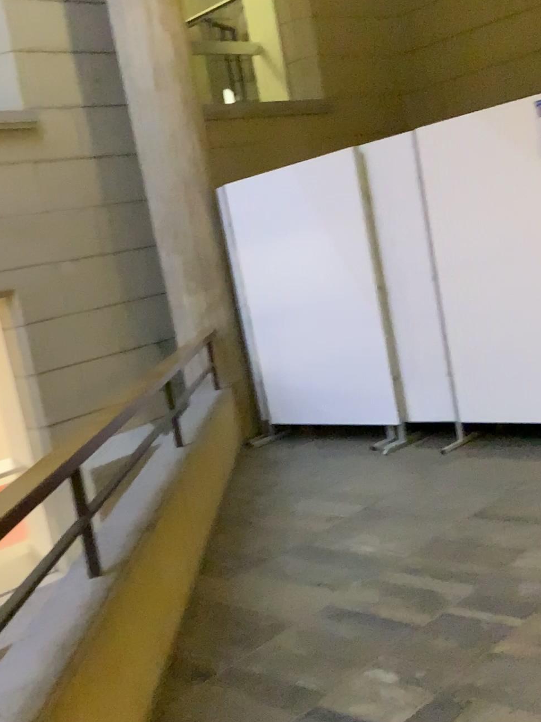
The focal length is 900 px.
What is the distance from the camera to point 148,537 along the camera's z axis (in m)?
3.46

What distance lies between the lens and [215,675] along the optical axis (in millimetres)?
3108

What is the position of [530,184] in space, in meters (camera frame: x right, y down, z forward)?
(1.41, -0.96, 4.95)

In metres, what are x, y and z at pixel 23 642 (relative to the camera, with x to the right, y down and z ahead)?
(-0.68, 0.77, 2.41)

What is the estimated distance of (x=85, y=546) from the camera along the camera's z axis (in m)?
3.12

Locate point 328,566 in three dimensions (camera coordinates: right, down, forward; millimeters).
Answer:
(257, 909, 3949)

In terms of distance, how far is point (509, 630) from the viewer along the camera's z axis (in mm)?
3078

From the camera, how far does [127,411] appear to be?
3760 millimetres

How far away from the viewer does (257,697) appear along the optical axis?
9.56 ft

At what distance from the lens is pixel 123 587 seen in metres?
2.97

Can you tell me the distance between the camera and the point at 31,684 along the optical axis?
2.19 metres

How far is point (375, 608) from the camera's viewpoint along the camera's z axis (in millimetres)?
3443
